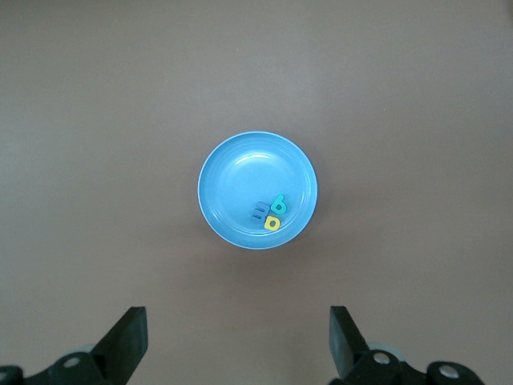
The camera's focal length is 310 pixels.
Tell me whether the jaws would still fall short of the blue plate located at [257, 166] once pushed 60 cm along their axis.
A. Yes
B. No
B
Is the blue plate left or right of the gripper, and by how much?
right: 0.7 cm
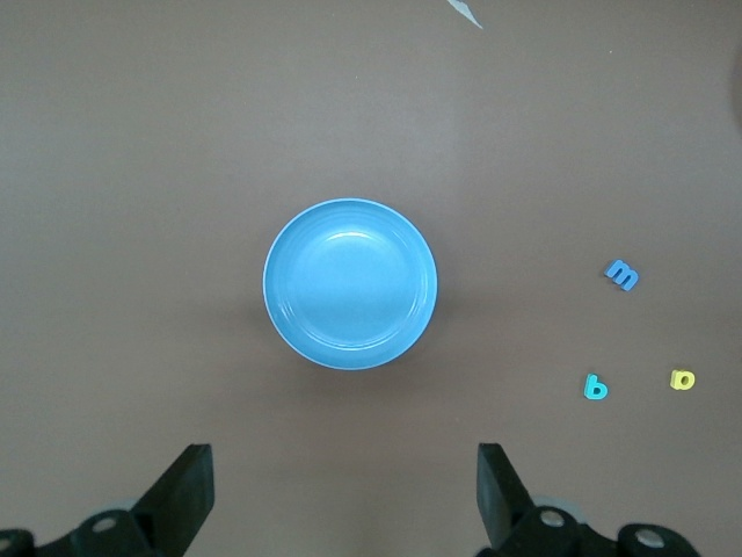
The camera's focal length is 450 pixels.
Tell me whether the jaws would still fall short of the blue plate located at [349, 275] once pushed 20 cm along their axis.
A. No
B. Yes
B
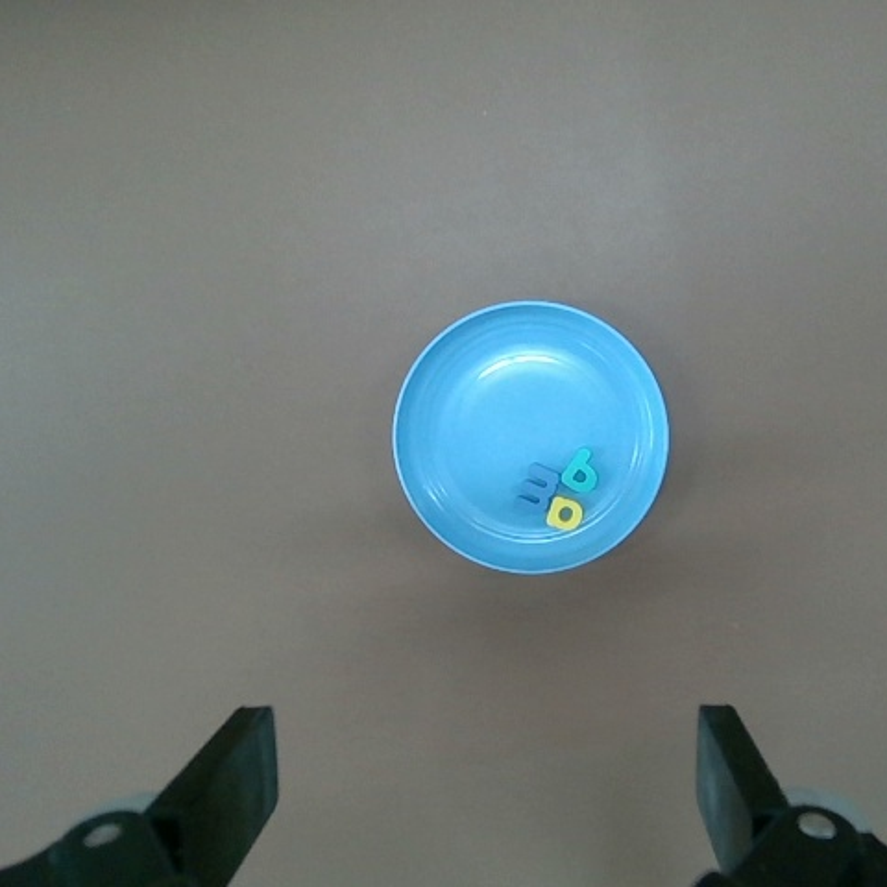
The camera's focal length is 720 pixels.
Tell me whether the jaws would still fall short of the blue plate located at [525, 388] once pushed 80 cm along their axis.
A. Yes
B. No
B
